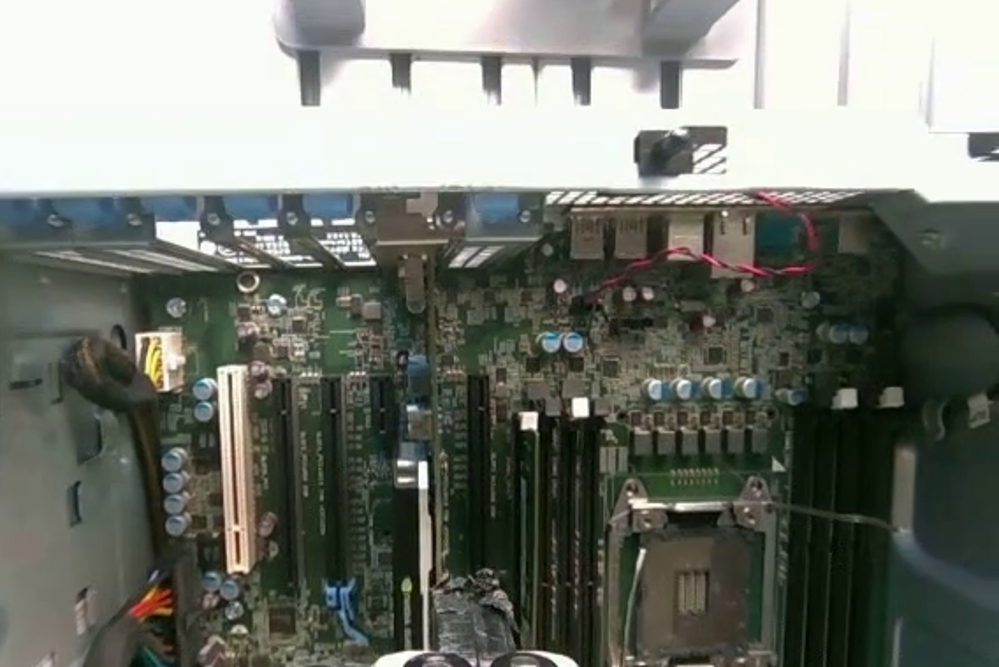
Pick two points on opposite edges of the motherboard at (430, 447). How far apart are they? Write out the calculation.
True size: about 27.2 cm
Edge pixels: (164, 452), (792, 442)
Size in pixels = sqrt((792 - 164)^2 + (452 - 442)^2) = 628 px
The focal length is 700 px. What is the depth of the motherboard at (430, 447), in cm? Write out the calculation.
Distance = focal length * true size / size in pixels = 700 * 27.2 / 628 = 30.3 cm
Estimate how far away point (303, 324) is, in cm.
29.2
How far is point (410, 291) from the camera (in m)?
0.286
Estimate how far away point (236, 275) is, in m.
0.289
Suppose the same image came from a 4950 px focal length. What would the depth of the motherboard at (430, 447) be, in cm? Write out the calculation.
Distance = focal length * true size / size in pixels = 4950 * 27.2 / 628 = 214.4 cm
